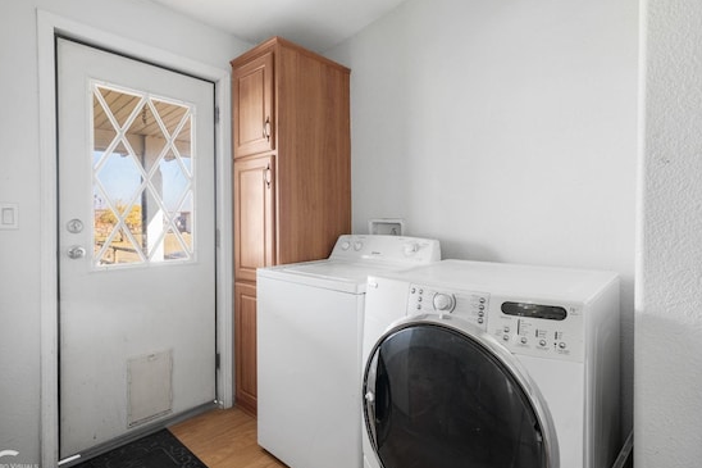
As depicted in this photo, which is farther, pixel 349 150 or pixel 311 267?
pixel 349 150

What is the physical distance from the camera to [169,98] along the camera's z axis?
2.10 m

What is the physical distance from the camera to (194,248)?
2228 millimetres

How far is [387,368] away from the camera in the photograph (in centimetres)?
117

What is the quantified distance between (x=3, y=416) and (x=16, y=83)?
4.77 ft

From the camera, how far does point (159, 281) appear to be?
6.84 ft

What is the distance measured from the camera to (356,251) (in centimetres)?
207

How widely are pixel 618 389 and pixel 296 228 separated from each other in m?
1.60

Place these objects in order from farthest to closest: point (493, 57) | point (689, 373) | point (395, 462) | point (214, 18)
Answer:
point (214, 18) → point (493, 57) → point (395, 462) → point (689, 373)

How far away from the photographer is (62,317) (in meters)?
1.76

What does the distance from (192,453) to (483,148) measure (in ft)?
7.02

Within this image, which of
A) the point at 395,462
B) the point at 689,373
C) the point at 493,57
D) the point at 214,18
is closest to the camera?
the point at 689,373

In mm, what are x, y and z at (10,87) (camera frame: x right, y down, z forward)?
(-1494, -643, 1576)

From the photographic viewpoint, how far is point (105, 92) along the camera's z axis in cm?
188

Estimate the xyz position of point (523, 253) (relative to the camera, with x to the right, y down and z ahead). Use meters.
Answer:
(0.79, 0.09, 1.61)

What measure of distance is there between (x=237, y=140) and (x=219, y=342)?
131cm

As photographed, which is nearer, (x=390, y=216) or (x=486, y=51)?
(x=486, y=51)

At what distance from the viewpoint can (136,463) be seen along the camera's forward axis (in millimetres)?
1789

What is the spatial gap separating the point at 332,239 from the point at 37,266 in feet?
4.77

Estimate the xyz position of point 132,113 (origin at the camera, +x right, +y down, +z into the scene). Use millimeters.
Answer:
(-1208, -668, 1976)

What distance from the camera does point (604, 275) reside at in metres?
1.26

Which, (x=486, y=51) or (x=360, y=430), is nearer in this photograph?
(x=360, y=430)

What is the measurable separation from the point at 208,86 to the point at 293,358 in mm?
1769
